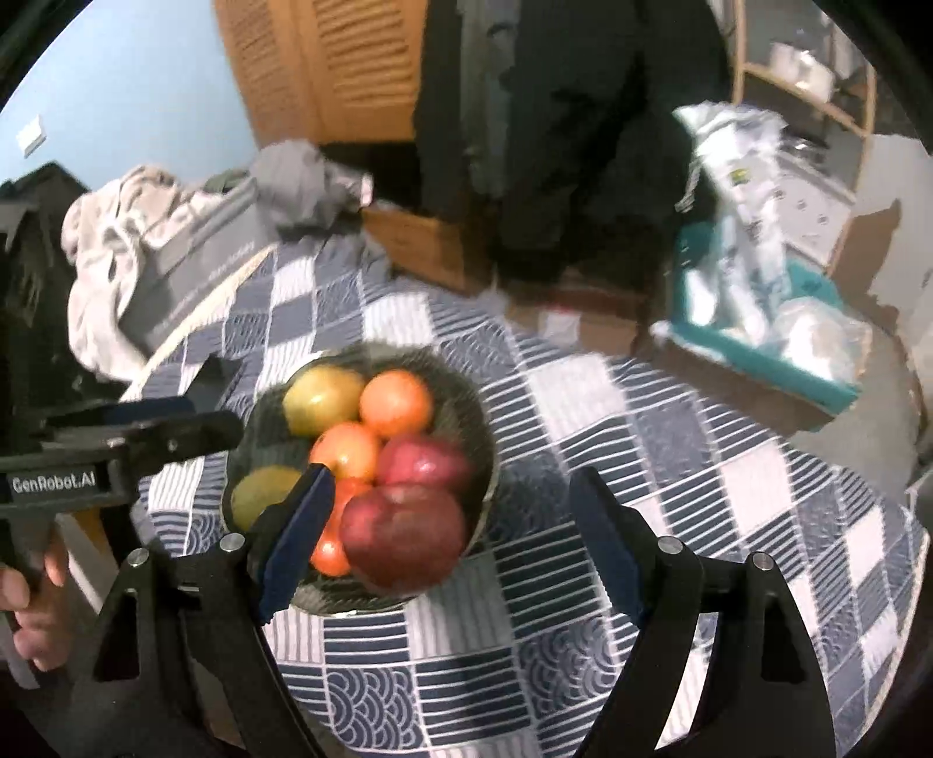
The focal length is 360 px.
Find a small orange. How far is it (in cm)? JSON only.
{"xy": [396, 403], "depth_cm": 28.7}
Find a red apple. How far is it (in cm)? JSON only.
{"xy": [403, 535], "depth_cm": 16.9}
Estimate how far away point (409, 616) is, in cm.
22.2
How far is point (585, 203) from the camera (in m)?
0.52
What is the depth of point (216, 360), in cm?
41.1
